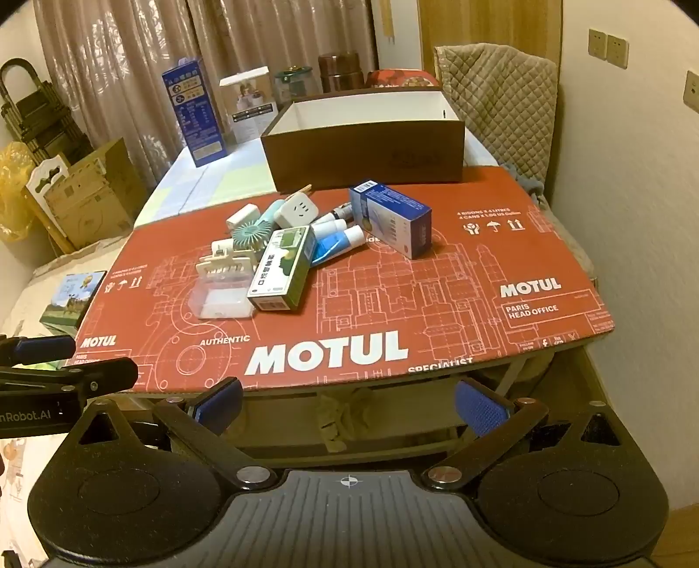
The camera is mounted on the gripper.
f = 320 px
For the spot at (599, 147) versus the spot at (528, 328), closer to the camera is the spot at (528, 328).
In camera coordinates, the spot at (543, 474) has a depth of 0.050 m.
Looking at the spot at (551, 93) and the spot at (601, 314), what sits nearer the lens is the spot at (601, 314).
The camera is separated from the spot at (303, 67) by 0.700 m.
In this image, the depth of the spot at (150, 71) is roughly 1.192 m.
